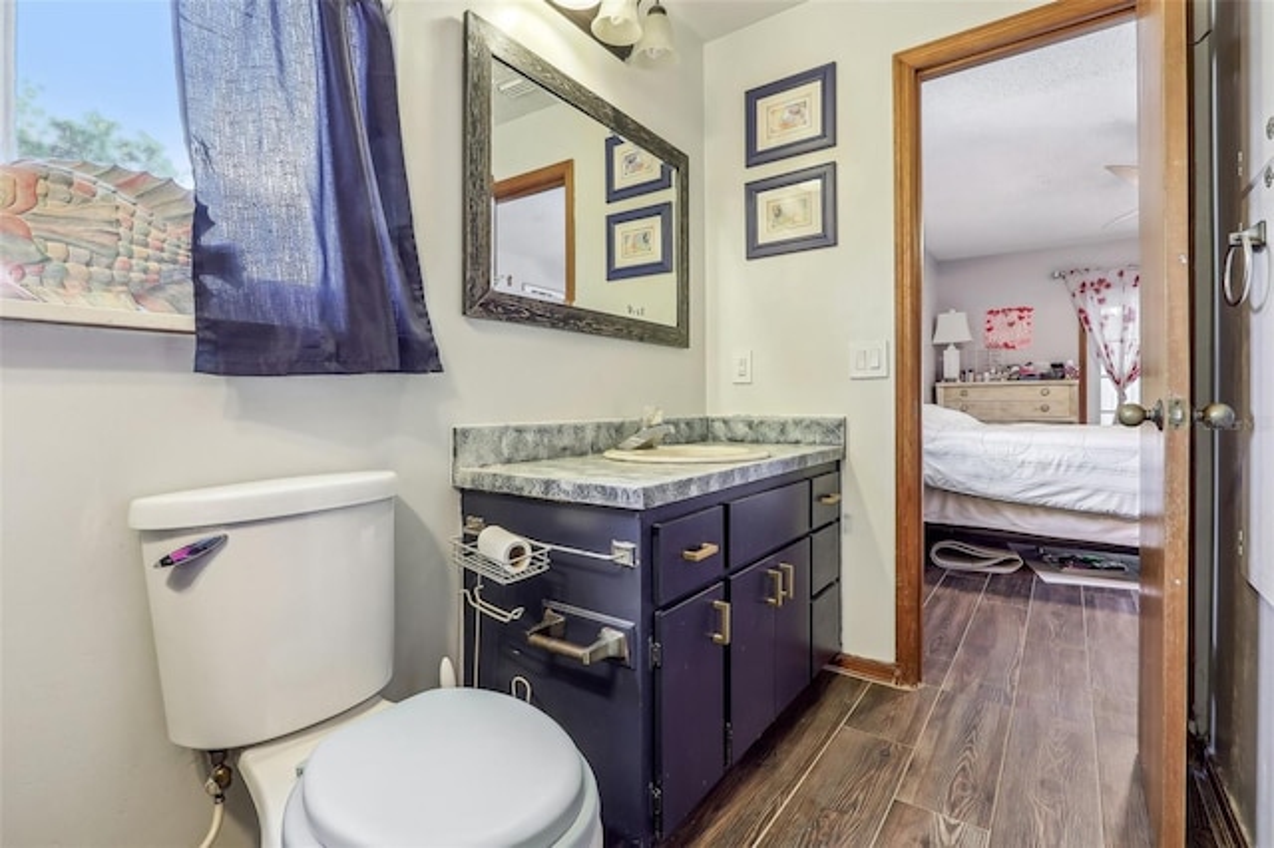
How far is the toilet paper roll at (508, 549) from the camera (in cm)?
109.3
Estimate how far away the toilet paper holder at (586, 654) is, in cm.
110.3
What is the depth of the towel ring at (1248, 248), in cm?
103.1
